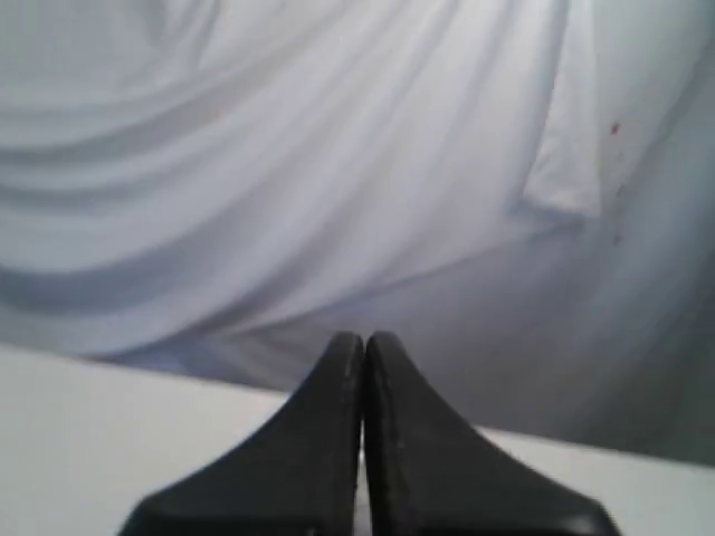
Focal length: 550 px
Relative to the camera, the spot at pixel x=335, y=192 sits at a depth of 4.2 feet.
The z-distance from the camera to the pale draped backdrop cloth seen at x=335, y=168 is 4.2 feet.
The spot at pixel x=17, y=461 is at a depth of 2.5 feet.
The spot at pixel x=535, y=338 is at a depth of 4.3 feet.
